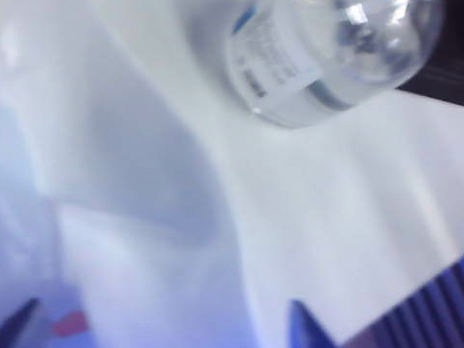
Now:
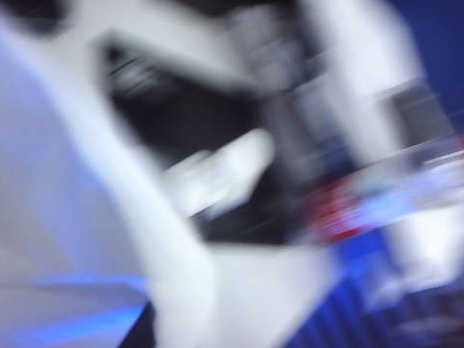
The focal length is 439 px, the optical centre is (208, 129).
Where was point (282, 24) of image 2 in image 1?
out of view
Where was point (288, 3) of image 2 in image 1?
out of view
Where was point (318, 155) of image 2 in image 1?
out of view
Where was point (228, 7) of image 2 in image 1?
out of view
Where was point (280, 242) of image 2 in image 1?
out of view
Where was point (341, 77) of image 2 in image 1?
out of view
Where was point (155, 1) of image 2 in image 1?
out of view
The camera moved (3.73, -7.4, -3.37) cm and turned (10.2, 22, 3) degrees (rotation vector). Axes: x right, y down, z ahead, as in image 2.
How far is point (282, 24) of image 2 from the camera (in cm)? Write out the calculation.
Same point in image 1: out of view, so can't triangulate
Estimated depth ≈ 60.2 cm
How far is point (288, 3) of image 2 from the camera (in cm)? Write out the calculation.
Same point in image 1: out of view, so can't triangulate
Estimated depth ≈ 60.6 cm
